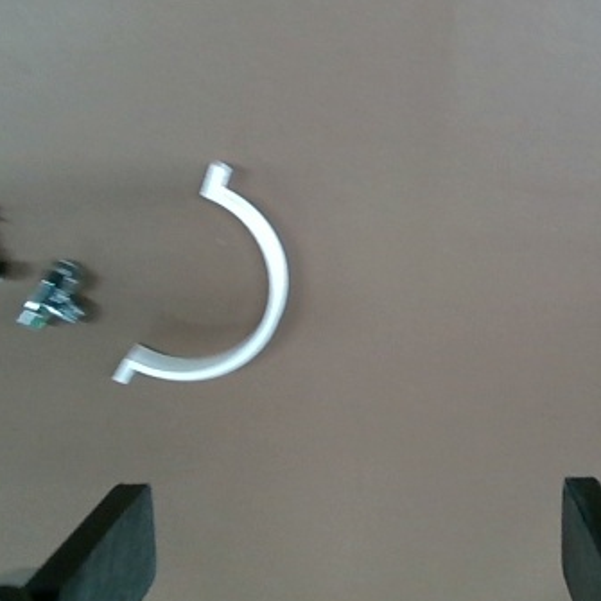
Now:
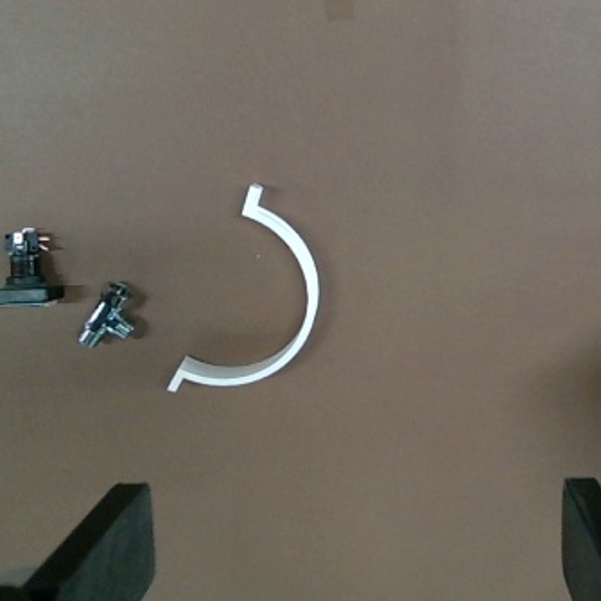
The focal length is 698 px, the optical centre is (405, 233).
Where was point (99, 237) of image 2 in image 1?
[47, 211]
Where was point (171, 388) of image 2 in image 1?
[121, 379]
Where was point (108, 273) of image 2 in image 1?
[55, 250]
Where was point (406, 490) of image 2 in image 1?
[370, 500]
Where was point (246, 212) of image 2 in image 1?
[207, 193]
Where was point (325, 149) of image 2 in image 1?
[300, 129]
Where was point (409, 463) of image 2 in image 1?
[375, 472]
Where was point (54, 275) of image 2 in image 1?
out of view
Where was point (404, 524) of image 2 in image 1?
[366, 535]
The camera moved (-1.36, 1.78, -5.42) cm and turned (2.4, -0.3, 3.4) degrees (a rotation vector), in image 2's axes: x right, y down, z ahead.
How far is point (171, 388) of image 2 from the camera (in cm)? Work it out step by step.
Match in image 1: (121, 379)
Lens distortion: small
With the camera's turn undone = (121, 379) rotated by (-2.4, 0.3, -3.4) degrees = (132, 426)
Disparity in x = 132 − 171 = -39 px
Pixels from centre = 132 − 405 = -273 px
Depth = (focal length × move right − pixels from centre × move ahead) ÷ disparity = (698 × (-1.36) − (-273) × (-5.42)) ÷ (-39) = (-949.28 − 1479.66) ÷ (-39) = -2428.94 ÷ (-39) = 62.3 cm
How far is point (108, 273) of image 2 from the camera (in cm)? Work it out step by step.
Match in image 1: (55, 250)
Lens distortion: small
With the camera's turn undone = (55, 250) rotated by (-2.4, 0.3, -3.4) degrees = (61, 300)
Disparity in x = 61 − 108 = -47 px
Pixels from centre = 61 − 405 = -344 px
Depth = (focal length × move right − pixels from centre × move ahead) ÷ disparity = (698 × (-1.36) − (-344) × (-5.42)) ÷ (-47) = (-949.28 − 1864.48) ÷ (-47) = -2813.76 ÷ (-47) = 59.9 cm
